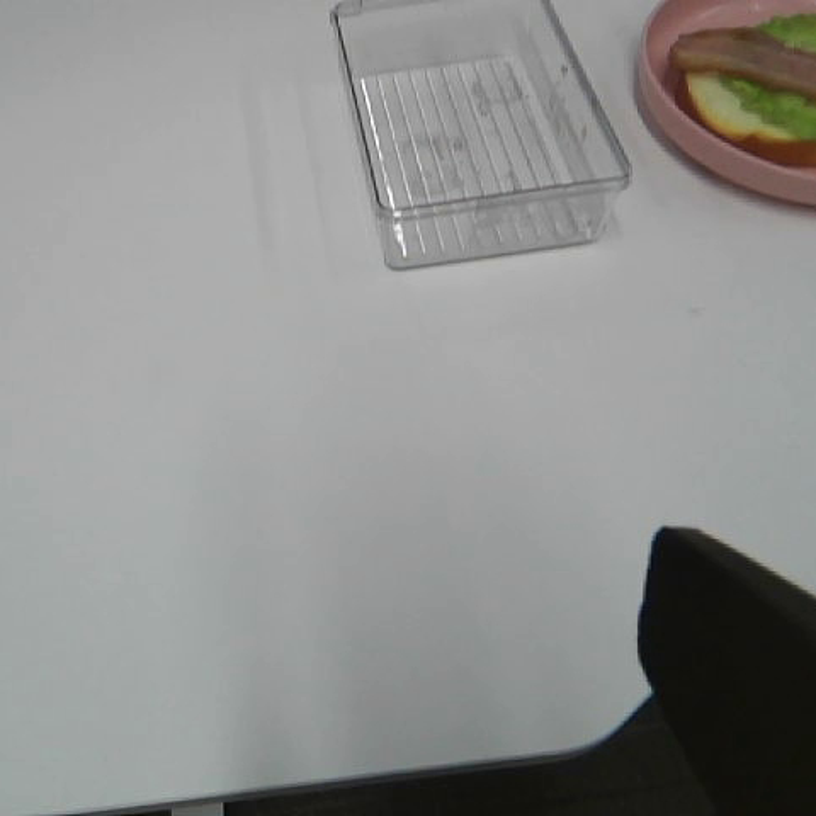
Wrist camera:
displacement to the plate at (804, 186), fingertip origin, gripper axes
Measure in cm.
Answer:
The plate is 27.2 cm right, 0.4 cm up and 35.5 cm forward.
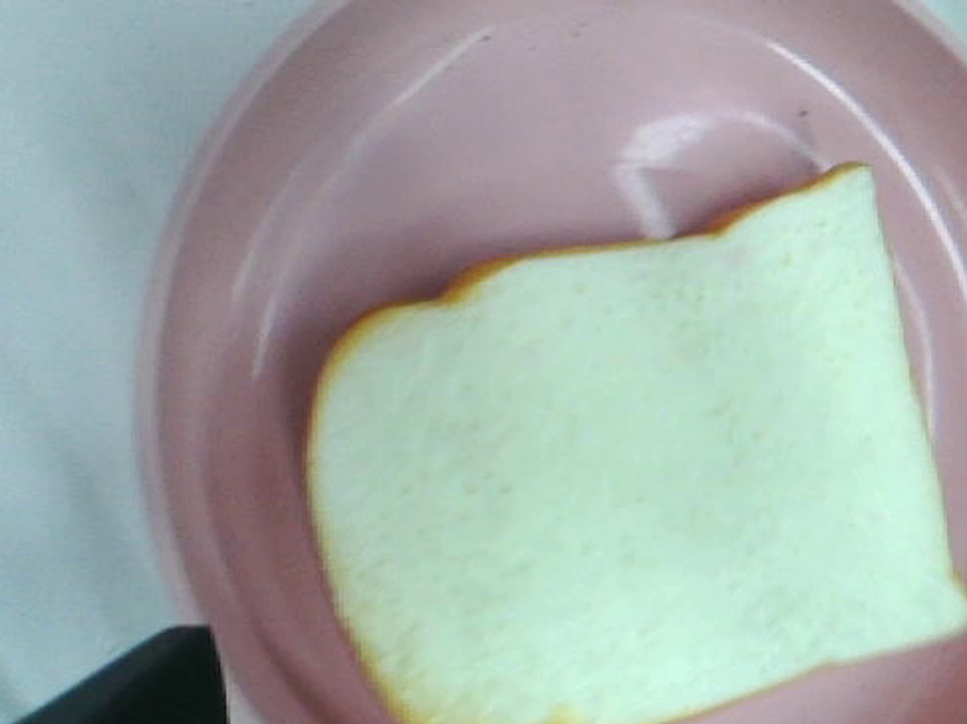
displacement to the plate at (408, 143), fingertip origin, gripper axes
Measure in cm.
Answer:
The plate is 3.7 cm left, 5.7 cm up and 10.5 cm forward.
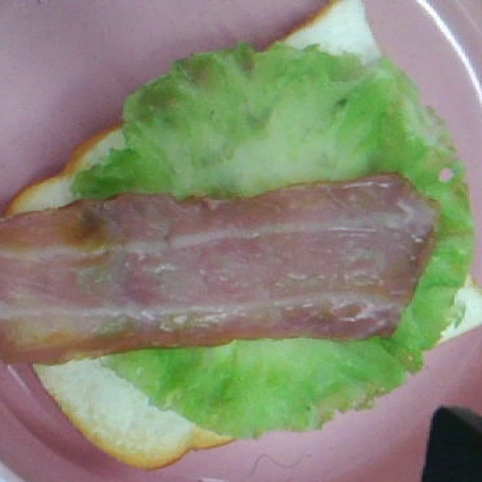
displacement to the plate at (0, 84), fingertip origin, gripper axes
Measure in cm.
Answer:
The plate is 4.6 cm left, 6.0 cm up and 10.1 cm forward.
